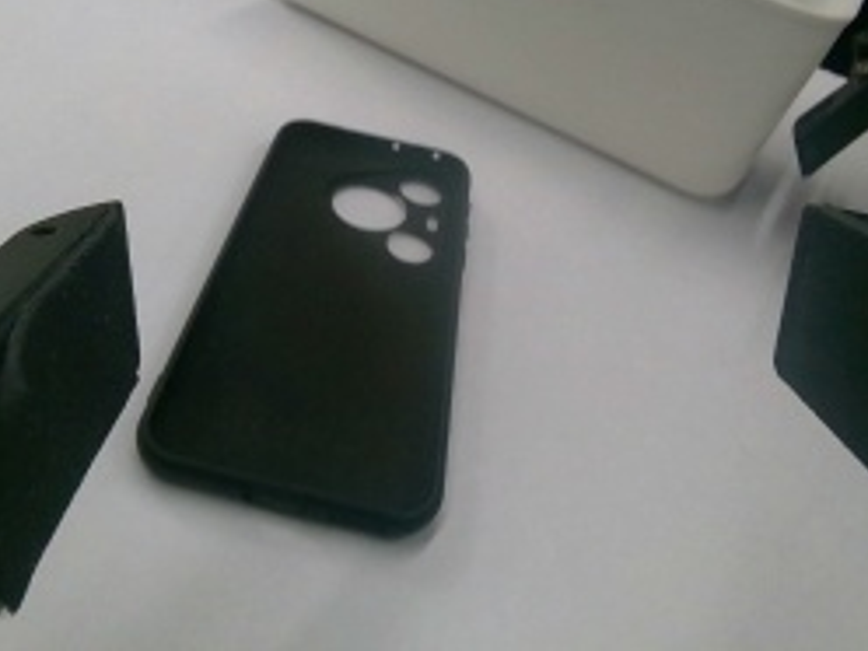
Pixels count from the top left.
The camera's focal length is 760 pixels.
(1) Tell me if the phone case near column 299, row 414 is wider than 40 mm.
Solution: Yes
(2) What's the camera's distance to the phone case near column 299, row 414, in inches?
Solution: 8.2 in
